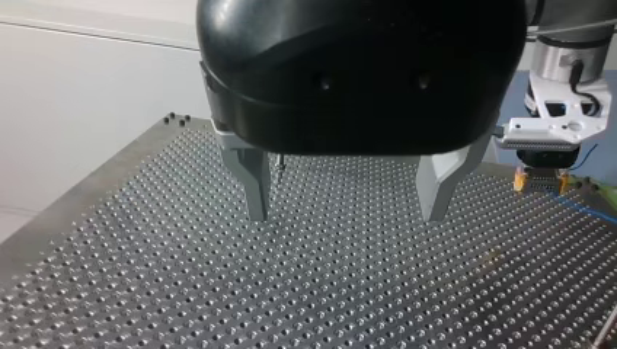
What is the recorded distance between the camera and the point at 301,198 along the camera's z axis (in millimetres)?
642

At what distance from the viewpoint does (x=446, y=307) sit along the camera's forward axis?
0.474 m

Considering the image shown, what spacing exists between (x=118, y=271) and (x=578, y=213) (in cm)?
67.2

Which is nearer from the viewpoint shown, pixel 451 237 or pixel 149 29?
pixel 451 237

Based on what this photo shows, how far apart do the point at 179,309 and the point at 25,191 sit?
1.448 meters

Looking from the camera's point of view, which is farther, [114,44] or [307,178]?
[114,44]

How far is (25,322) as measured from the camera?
39.1 centimetres

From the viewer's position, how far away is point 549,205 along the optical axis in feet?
2.357

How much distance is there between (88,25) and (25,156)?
524mm

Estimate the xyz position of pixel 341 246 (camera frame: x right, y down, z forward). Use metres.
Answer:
(0.034, 0.072, 0.549)

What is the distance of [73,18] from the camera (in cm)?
134.4

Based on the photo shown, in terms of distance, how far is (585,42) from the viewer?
45.4 cm

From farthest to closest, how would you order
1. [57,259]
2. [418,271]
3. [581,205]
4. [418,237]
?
1. [581,205]
2. [418,237]
3. [418,271]
4. [57,259]

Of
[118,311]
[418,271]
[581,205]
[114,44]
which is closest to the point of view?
[118,311]

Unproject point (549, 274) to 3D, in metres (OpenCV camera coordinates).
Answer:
(0.293, 0.107, 0.551)

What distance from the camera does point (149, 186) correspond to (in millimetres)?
620

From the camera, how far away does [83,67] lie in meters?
1.311

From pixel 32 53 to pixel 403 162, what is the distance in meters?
1.168

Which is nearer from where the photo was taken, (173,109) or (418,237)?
(418,237)

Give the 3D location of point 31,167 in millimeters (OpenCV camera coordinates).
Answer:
(-962, -69, 1512)

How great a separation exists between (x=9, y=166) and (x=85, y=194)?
1202mm

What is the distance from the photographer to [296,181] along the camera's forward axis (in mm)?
689

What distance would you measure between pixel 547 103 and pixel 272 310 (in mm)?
369
